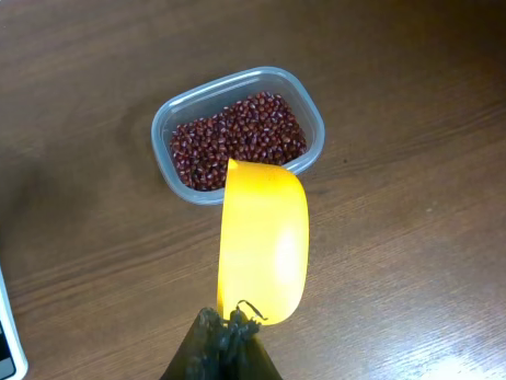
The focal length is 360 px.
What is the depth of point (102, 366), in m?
0.345
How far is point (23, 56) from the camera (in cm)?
46.1
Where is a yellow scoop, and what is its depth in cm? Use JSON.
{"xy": [264, 244], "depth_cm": 10.1}
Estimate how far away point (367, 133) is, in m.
0.424
